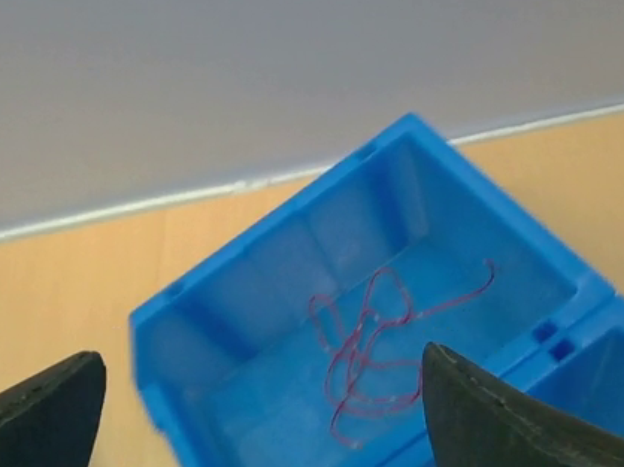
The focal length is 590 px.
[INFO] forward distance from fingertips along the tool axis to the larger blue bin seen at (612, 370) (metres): 0.06
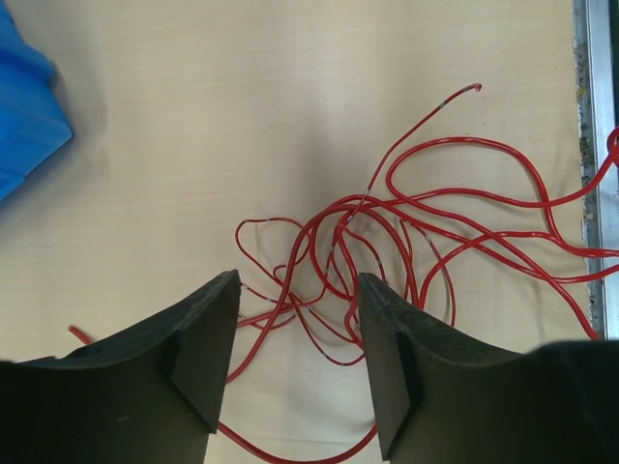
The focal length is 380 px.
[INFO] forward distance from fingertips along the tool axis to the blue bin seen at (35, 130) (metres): 0.08
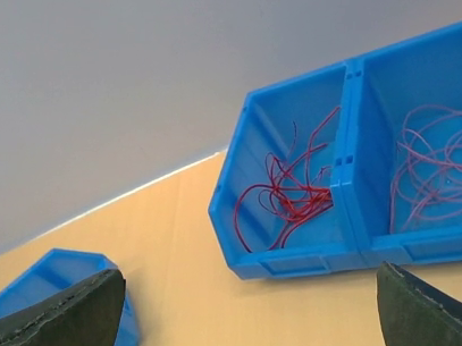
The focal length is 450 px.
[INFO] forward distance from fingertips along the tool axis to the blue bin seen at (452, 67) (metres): 0.36
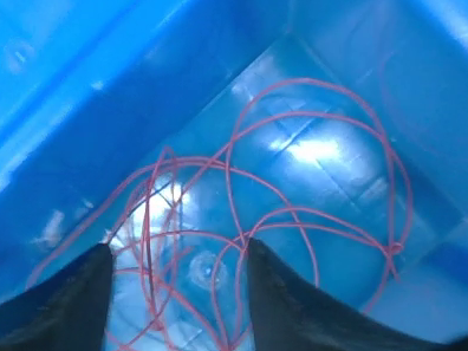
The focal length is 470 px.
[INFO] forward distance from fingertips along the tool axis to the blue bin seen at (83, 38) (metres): 0.04
